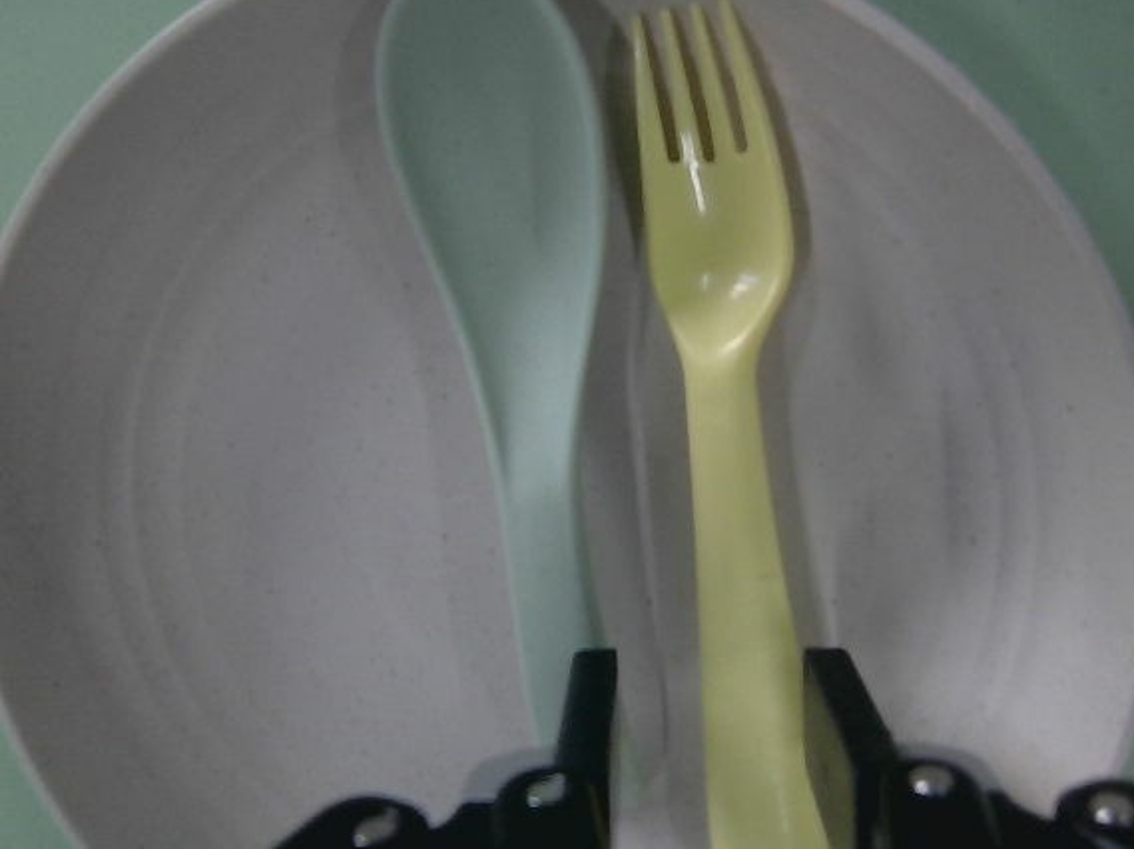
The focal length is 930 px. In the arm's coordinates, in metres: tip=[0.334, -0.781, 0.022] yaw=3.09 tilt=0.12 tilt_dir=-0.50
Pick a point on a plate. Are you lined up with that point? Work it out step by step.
Plate: at (242, 590)
Spot straight below the gripper: (710, 706)
Offset right in the picture ≈ -0.091 m
Offset up in the picture ≈ 0.016 m
Picture right, in the arm's axes = (cos(yaw), sin(yaw)) = (cos(3.09), sin(3.09)) = (-0.999, 0.052)
Picture up, in the arm's axes = (-sin(yaw), cos(yaw)) = (-0.052, -0.999)
Move = offset right · picture right + offset up · picture up = -0.091 · (-0.999, 0.052) + 0.016 · (-0.052, -0.999) = (0.090, -0.021) m
New position = tip + move = (0.334, -0.781) + (0.090, -0.021) = (0.424, -0.802) m
Length of the move = √(0.090² + (-0.021)²) = 0.092 m
Lined up (within 0.02 m)? 0.092 ≥ 0.02, so no
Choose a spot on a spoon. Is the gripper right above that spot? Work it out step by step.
Spoon: at (489, 192)
Spot straight below the gripper: (710, 706)
Offset right in the picture ≈ -0.037 m
Offset up in the picture ≈ 0.089 m
Picture right, in the arm's axes = (cos(yaw), sin(yaw)) = (cos(3.09), sin(3.09)) = (-0.999, 0.052)
Picture up, in the arm's axes = (-sin(yaw), cos(yaw)) = (-0.052, -0.999)
Move = offset right · picture right + offset up · picture up = -0.037 · (-0.999, 0.052) + 0.089 · (-0.052, -0.999) = (0.032, -0.091) m
New position = tip + move = (0.334, -0.781) + (0.032, -0.091) = (0.366, -0.872) m
Length of the move = √(0.032² + (-0.091)²) = 0.096 m
Lined up (within 0.02 m)? 0.096 ≥ 0.02, so no
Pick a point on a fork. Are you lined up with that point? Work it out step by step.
Fork: at (728, 493)
Spot straight below the gripper: (710, 706)
Offset right in the picture ≈ 0.003 m
Offset up in the picture ≈ 0.037 m
Picture right, in the arm's axes = (cos(yaw), sin(yaw)) = (cos(3.09), sin(3.09)) = (-0.999, 0.052)
Picture up, in the arm's axes = (-sin(yaw), cos(yaw)) = (-0.052, -0.999)
Move = offset right · picture right + offset up · picture up = 0.003 · (-0.999, 0.052) + 0.037 · (-0.052, -0.999) = (-0.005, -0.037) m
New position = tip + move = (0.334, -0.781) + (-0.005, -0.037) = (0.329, -0.818) m
Length of the move = √((-0.005)² + (-0.037)²) = 0.037 m
Lined up (within 0.02 m)? 0.037 ≥ 0.02, so no
